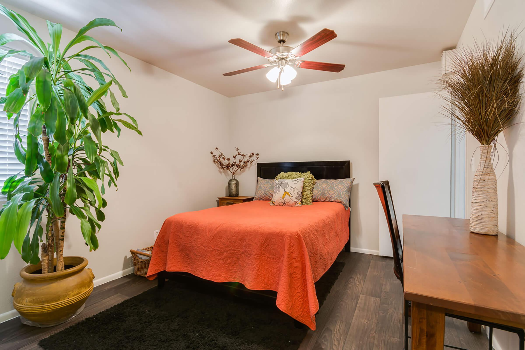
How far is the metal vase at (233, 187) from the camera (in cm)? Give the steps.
Edge pixels: (233, 175), (233, 197)
Physical span ≈ 37.6 cm
Span in pixels = 197 − 175 = 22 px
Focal length ≈ 250 px
Distance = focal length × physical span ÷ span in pixels = 250 × 37.6 ÷ 22 = 427.3 cm
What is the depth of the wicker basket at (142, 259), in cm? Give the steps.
Edge pixels: (145, 247), (145, 277)
Physical span ≈ 32.2 cm
Span in pixels = 277 − 247 = 30 px
Distance = focal length × physical span ÷ span in pixels = 250 × 32.2 ÷ 30 = 268.3 cm
